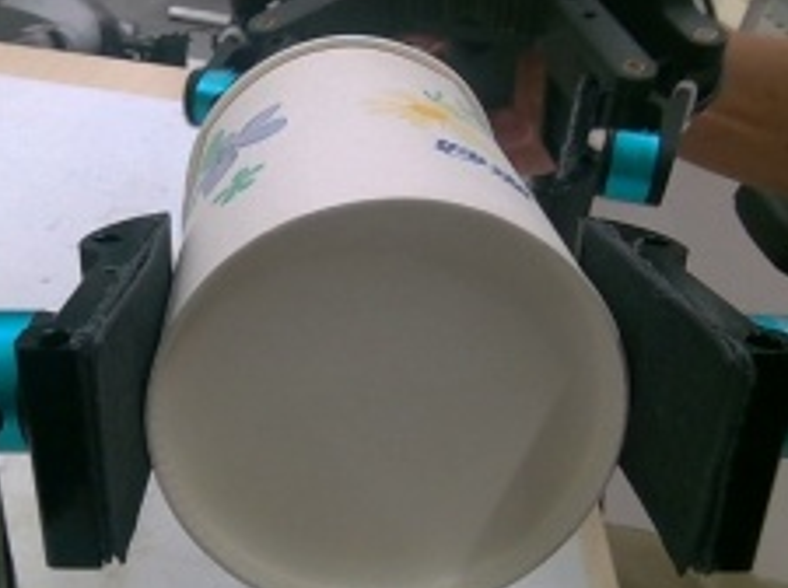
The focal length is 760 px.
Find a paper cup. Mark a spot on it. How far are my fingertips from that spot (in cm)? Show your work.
Where the fingertips would meet: at (369, 316), depth ≈ 11.4 cm
Paper cup: at (383, 418), depth ≈ 8.0 cm
Ahead = object depth - fingertip depth = 8.0 - 11.4 = -3.4 cm
Right of the fingertips ≈ -0.1 cm
Down from the fingertips ≈ 0.9 cm
Straight-line distance = √(ahead² + right² + down²) = √((-3.4)² + (-0.1)² + 0.9²) = 3.5 cm
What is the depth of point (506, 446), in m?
0.081
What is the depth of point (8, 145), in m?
0.446
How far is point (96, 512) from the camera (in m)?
0.076
